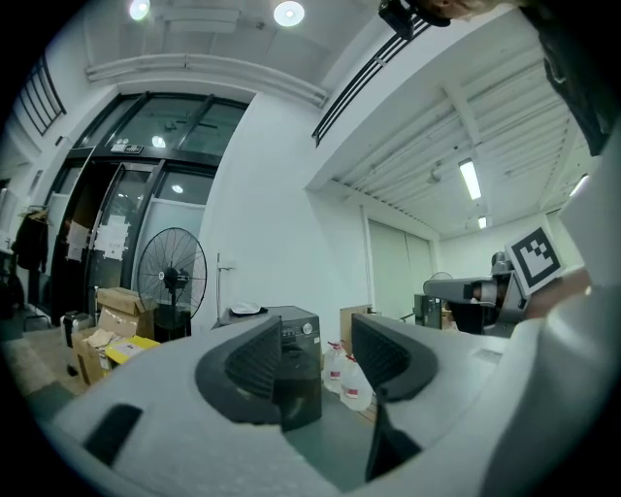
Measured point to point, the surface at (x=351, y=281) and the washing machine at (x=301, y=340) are 5 ft apart.
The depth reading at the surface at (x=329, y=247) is 6 ft.
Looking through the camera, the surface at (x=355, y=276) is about 7 ft away.
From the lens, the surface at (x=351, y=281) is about 7 ft away.
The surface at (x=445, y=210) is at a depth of 9 ft.
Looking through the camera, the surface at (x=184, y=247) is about 4 ft away.
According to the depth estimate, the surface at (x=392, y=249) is 10 ft from the camera.
